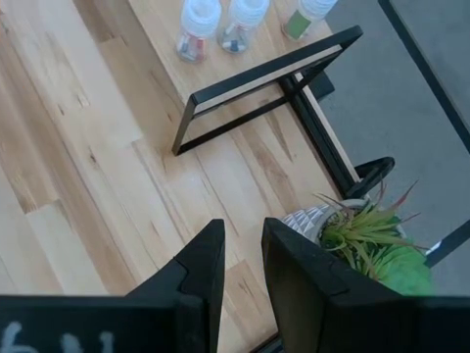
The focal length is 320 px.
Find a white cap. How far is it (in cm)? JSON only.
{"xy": [201, 16], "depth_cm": 26.9}
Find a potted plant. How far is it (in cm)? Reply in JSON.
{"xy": [352, 226], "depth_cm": 31.5}
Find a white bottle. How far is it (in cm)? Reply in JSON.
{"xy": [303, 19], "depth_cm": 31.6}
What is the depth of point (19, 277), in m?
0.378
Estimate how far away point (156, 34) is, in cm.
31.4
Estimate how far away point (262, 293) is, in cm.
44.0
